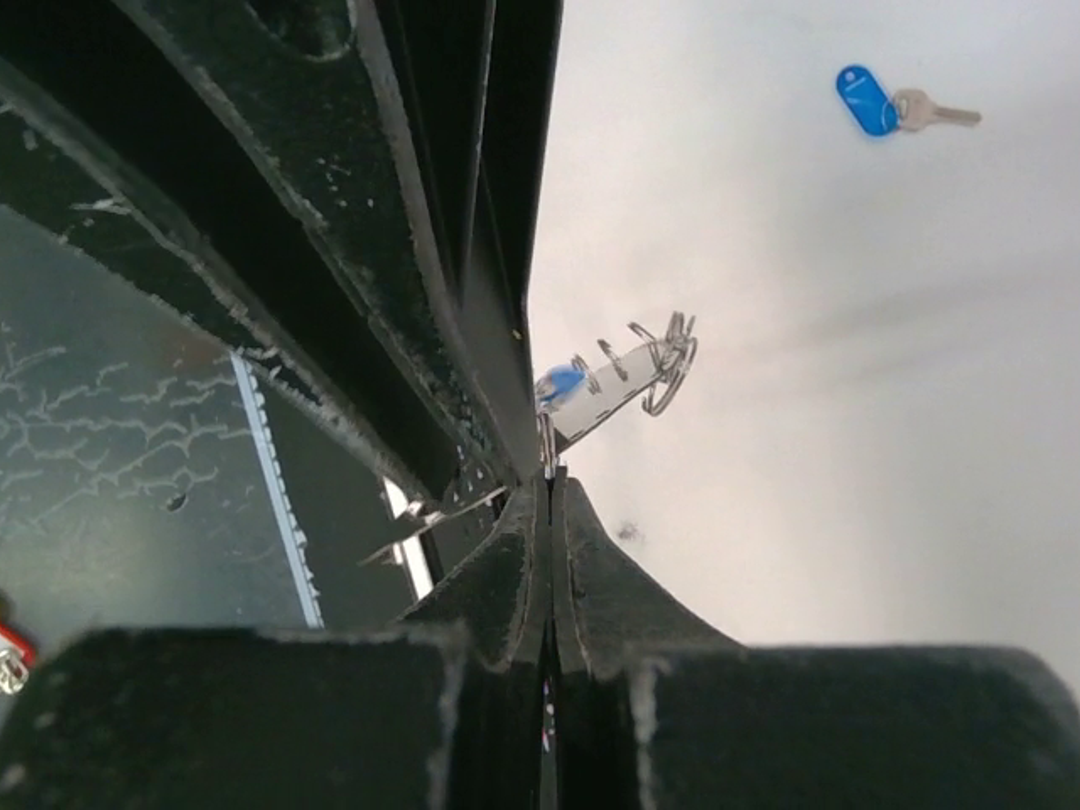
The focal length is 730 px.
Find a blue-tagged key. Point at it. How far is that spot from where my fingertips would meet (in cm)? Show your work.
Where the fingertips would meet: pixel (549, 488), depth ≈ 14.9 cm
Blue-tagged key: pixel (863, 93), depth ≈ 43.7 cm
Ahead = object depth − fingertip depth = 43.7 − 14.9 = 28.8 cm
Right of the fingertips ≈ 18.6 cm
Down from the fingertips ≈ -20.6 cm
Distance = √(ahead² + right² + down²) = √(28.8² + 18.6² + (-20.6)²) = 40.0 cm
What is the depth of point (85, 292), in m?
0.447
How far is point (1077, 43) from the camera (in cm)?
43.9
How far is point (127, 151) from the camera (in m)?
0.069
